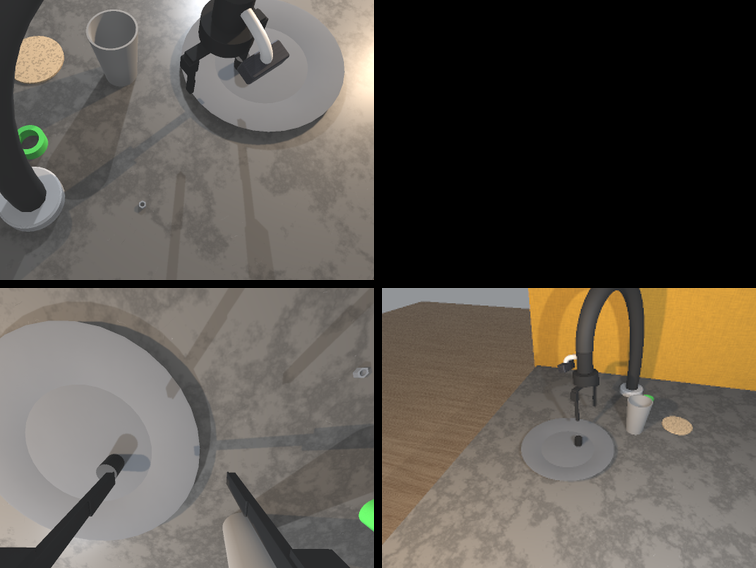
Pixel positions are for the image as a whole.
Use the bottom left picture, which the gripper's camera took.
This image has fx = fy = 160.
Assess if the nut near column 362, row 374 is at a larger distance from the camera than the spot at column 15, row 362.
yes

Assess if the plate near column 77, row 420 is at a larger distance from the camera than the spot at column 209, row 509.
no

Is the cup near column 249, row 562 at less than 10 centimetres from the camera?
no

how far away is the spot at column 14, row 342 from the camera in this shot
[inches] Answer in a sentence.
In camera coordinates, the spot at column 14, row 342 has a depth of 5.6 inches.

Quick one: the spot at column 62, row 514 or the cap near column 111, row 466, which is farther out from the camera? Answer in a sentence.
Ranking the cap near column 111, row 466 and the spot at column 62, row 514 by depth, the farther comes out as the spot at column 62, row 514.

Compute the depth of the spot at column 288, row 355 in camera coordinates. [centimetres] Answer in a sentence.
From where the picture was taken, the spot at column 288, row 355 is about 17.0 centimetres away.

